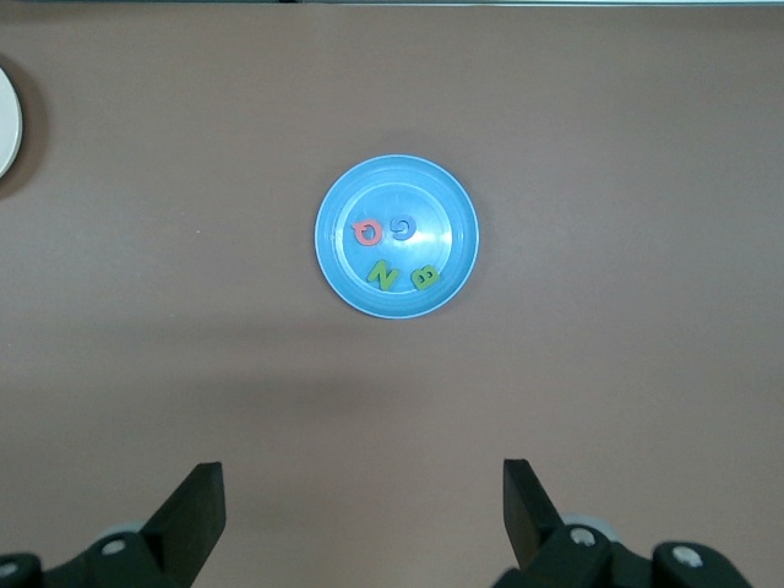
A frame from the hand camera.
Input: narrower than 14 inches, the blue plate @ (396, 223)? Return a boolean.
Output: true
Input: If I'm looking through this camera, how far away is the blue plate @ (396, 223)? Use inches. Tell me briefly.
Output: Depth: 23.2 inches.
